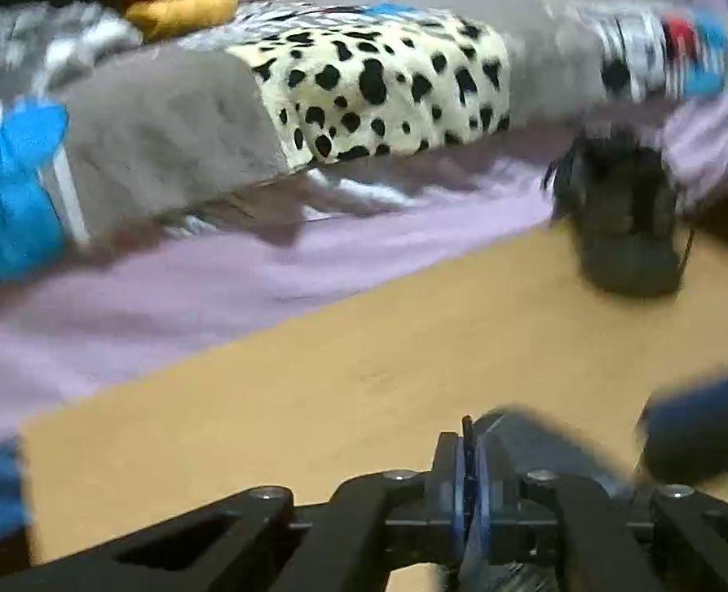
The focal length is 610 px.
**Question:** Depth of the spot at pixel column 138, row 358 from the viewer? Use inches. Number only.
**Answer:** 19.3

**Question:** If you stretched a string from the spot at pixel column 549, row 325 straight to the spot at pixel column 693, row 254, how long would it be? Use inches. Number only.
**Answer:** 8.2

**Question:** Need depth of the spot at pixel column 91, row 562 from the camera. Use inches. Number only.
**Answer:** 2.7

